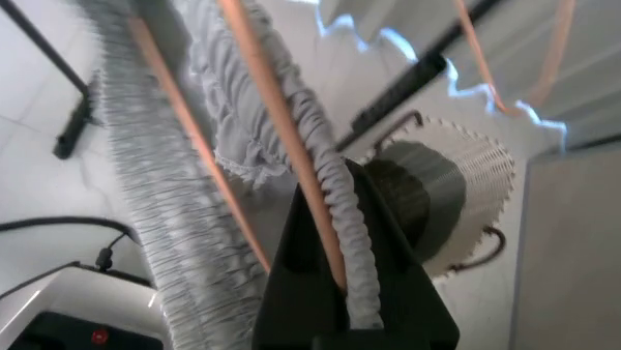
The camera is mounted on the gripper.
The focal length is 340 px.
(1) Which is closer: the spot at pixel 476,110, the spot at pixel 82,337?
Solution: the spot at pixel 82,337
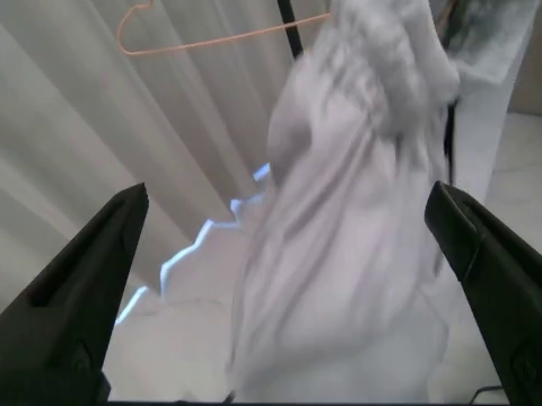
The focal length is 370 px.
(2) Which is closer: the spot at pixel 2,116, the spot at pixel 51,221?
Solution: the spot at pixel 2,116
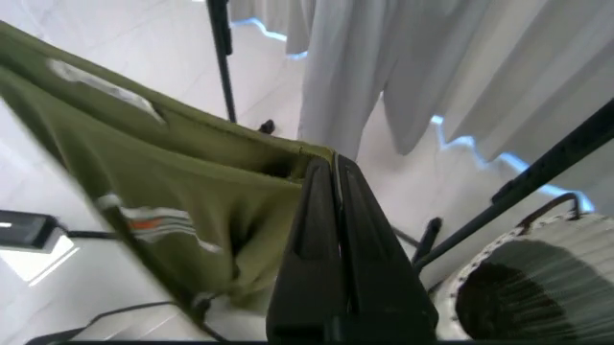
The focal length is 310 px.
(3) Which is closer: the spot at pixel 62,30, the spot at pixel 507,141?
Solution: the spot at pixel 507,141
